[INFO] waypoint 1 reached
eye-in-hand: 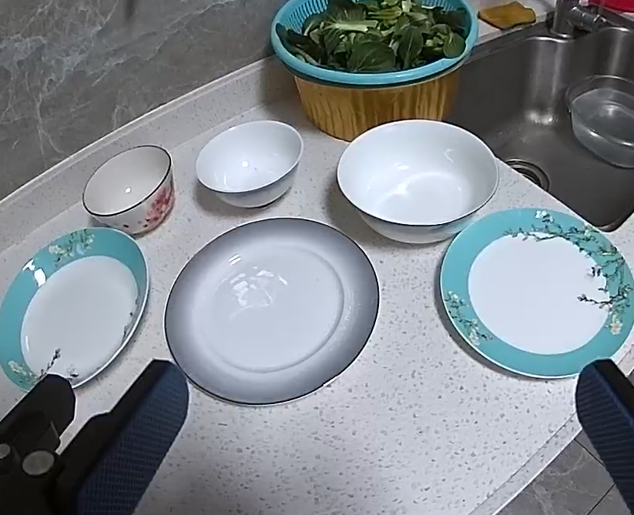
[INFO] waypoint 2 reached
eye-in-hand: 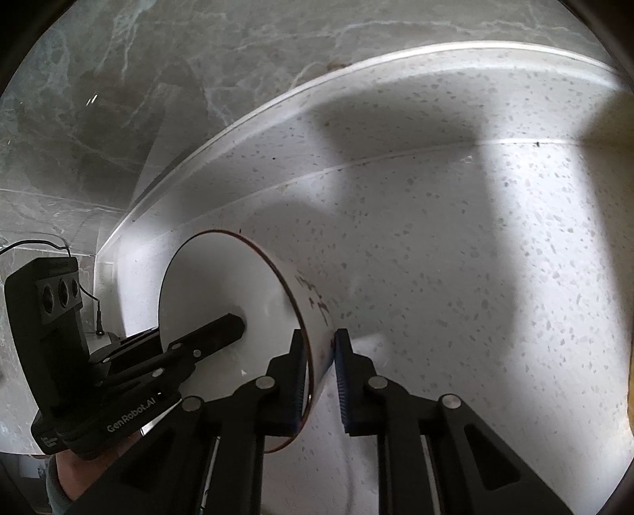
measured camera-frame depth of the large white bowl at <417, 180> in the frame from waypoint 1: 20 inches
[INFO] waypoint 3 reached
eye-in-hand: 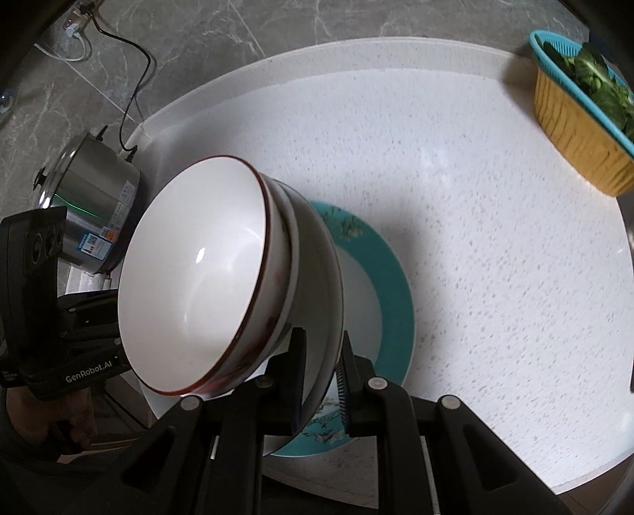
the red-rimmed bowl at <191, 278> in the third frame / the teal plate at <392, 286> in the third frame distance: 5 inches
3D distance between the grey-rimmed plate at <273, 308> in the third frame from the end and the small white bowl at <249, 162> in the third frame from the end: 8 inches
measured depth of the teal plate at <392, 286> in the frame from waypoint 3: 6 inches
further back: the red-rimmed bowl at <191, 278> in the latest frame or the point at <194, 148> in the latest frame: The point at <194, 148> in the latest frame
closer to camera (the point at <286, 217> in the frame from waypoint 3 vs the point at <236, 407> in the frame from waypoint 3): The point at <236, 407> in the frame from waypoint 3
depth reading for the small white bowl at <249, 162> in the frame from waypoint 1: 22 inches
